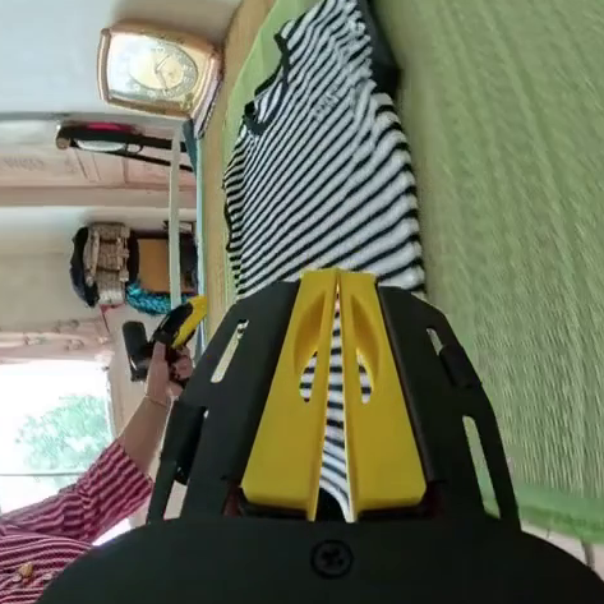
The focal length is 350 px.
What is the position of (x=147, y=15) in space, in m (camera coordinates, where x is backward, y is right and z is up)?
(-0.787, -0.474, 0.821)

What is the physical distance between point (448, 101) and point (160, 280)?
2685mm

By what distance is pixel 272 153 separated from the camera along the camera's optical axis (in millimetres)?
544

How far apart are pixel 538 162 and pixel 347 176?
20.9 cm

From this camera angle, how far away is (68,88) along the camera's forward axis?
1.018 meters

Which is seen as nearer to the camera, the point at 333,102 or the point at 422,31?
the point at 422,31

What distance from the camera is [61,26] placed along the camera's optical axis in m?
0.735

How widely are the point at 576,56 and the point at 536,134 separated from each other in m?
0.060

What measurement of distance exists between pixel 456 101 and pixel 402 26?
0.125 m

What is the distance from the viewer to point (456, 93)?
0.238 m

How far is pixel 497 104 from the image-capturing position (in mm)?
205

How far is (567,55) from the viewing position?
148 millimetres

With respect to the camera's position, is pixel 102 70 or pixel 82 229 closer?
pixel 102 70

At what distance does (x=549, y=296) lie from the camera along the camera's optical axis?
0.601 feet

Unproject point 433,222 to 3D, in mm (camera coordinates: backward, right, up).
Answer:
(-272, 107, 64)

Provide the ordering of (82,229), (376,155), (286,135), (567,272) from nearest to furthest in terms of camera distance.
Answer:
(567,272)
(376,155)
(286,135)
(82,229)

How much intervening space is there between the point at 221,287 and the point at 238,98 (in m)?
0.487

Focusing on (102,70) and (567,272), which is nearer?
(567,272)

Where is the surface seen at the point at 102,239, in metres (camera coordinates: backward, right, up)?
(-2.336, -1.443, 0.431)

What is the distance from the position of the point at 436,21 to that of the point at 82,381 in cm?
371.6

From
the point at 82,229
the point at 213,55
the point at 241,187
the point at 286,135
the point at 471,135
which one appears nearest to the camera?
the point at 471,135

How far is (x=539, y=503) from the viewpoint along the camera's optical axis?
7.05 inches

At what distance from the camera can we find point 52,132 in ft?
4.189
